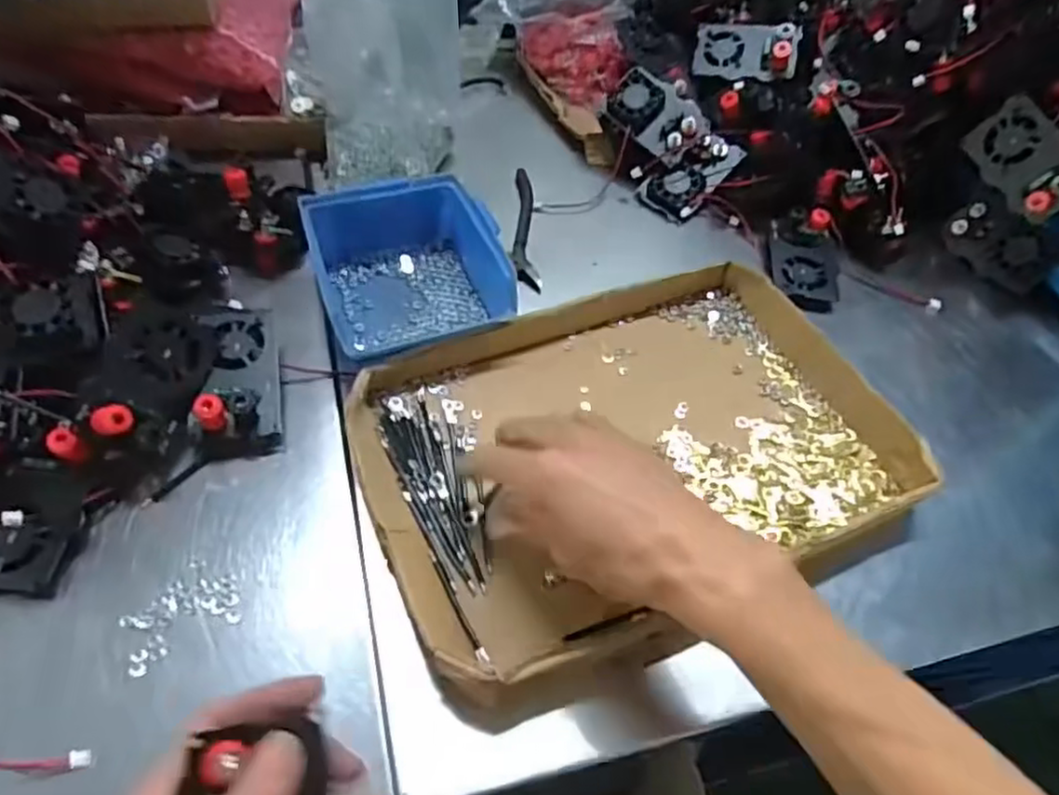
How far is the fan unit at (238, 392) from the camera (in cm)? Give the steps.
Edge pixels: (229, 307), (229, 459)
True span ≈ 9.8 cm
Span in the image = 459 − 307 = 152 px
Focal length ≈ 700 px
Distance = focal length × true span ÷ span in the image = 700 × 9.8 ÷ 152 = 45.1 cm
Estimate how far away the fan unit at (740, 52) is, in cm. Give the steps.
Edge pixels: (693, 53), (798, 53)
True span ≈ 9.7 cm
Span in the image = 798 − 693 = 105 px
Distance = focal length × true span ÷ span in the image = 700 × 9.7 ÷ 105 = 64.7 cm
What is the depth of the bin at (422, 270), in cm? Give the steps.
Edge pixels: (317, 287), (499, 229)
True span ≈ 13.8 cm
Span in the image = √((499 − 317)² + (287 − 229)²) = 191 px
Distance = focal length × true span ÷ span in the image = 700 × 13.8 ÷ 191 = 50.6 cm
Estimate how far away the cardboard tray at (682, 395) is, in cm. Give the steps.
Edge pixels: (397, 590), (908, 421)
True span ≈ 35.2 cm
Span in the image = √((908 − 397)² + (590 − 421)²) = 538 px
Distance = focal length × true span ÷ span in the image = 700 × 35.2 ÷ 538 = 45.8 cm
